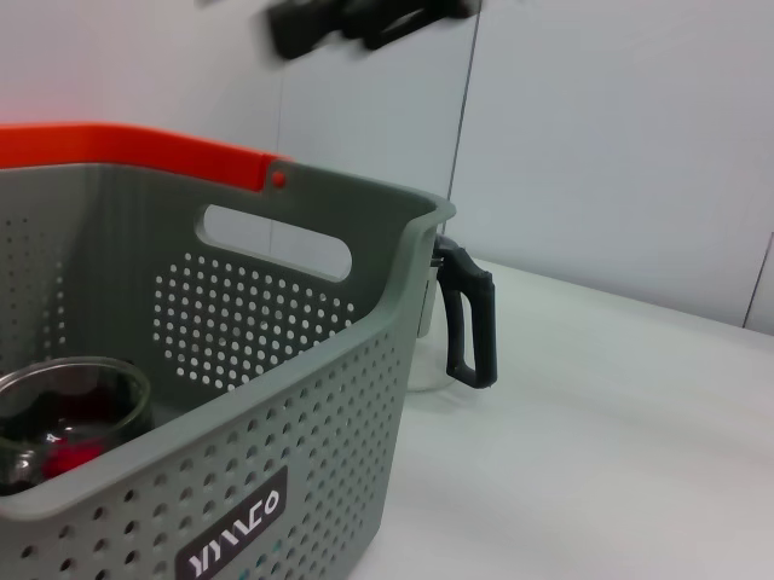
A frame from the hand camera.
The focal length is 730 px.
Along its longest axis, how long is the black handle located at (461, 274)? Approx. 110mm
